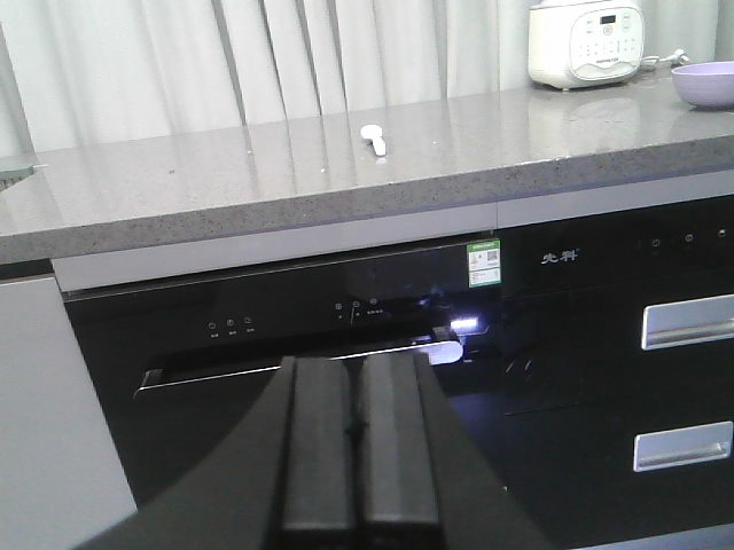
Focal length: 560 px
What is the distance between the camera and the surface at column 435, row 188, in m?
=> Its depth is about 0.734 m.
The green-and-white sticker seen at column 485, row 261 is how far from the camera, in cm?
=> Roughly 78.0 cm.
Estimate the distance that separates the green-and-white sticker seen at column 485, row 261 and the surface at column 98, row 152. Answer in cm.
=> approx 88.0 cm
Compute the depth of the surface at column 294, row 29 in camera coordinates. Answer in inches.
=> The depth is 48.9 in.
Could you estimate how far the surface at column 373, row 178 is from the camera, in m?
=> The depth is 0.758 m.
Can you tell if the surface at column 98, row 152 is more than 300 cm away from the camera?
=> No.
